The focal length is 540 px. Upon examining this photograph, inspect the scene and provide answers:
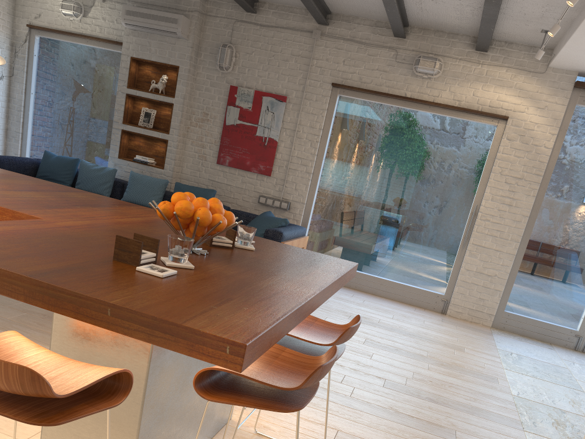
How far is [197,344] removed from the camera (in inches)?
49.3

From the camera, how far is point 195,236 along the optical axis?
2.14 meters

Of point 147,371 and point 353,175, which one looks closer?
point 147,371

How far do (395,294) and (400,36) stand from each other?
292 cm

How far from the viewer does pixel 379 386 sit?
144 inches

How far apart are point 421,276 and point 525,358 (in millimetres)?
1712

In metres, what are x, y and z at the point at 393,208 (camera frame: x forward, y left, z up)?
(6.75, -1.22, 0.12)

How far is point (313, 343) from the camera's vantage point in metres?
2.13

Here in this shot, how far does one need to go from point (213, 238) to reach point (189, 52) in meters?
5.21

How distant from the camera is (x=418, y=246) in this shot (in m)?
6.68

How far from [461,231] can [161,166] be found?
3.94m

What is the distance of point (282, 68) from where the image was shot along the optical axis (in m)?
6.96

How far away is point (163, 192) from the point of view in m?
6.88

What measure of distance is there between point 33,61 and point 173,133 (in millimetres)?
2438

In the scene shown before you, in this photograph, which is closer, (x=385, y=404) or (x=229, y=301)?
(x=229, y=301)

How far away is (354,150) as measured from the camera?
22.5 feet

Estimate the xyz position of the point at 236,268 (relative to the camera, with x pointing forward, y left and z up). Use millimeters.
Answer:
(2030, 211, -183)

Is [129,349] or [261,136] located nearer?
[129,349]

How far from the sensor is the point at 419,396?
3.64m

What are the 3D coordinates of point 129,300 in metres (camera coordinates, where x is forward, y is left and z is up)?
(1.36, 0.41, -0.20)

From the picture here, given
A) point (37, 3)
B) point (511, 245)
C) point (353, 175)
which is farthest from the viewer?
point (37, 3)

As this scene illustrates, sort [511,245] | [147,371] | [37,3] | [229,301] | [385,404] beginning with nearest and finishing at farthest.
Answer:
[229,301] → [147,371] → [385,404] → [511,245] → [37,3]

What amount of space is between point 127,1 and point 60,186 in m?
5.01
